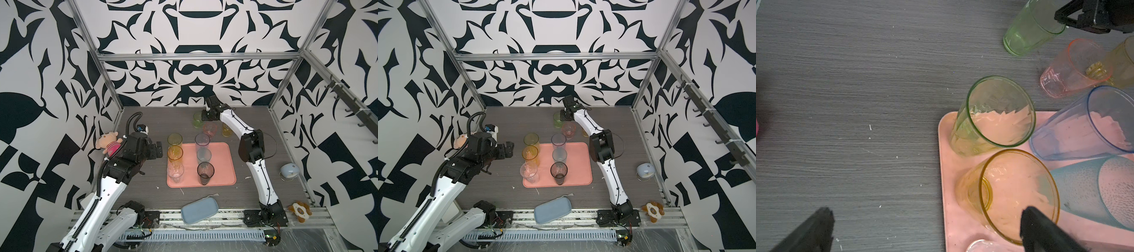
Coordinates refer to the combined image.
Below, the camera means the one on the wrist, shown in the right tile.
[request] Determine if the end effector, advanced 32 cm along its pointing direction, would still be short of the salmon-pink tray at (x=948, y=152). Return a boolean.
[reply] False
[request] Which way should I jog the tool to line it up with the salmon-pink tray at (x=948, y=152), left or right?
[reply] The answer is right.
